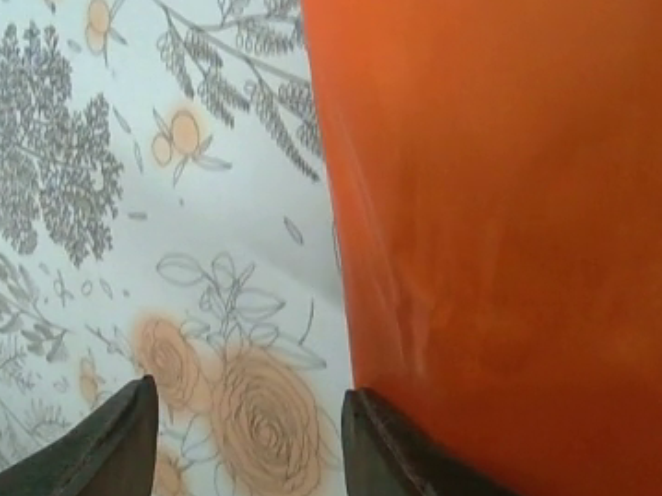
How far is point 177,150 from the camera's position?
0.609ft

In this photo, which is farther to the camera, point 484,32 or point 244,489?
point 244,489

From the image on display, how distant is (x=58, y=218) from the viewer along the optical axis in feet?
0.77

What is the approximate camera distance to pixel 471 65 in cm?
12.3

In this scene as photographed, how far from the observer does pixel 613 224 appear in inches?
4.44

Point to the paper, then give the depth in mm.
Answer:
(585, 144), 113 mm

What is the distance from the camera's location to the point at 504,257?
12.4cm

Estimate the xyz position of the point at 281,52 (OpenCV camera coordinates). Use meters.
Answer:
(-0.011, -0.041, 0.157)

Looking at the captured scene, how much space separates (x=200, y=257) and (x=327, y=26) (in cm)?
7.1

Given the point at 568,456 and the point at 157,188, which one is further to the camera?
the point at 157,188

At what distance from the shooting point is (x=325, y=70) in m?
0.14

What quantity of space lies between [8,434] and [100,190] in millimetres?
149

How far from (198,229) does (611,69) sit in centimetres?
10.8

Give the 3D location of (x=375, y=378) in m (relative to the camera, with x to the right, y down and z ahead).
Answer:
(0.009, 0.027, 0.150)

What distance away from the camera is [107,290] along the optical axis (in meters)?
0.22

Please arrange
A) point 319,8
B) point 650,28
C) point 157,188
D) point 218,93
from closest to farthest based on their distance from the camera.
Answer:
point 650,28
point 319,8
point 218,93
point 157,188

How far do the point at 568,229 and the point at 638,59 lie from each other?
2.6 cm

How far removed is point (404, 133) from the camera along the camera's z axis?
13.3cm
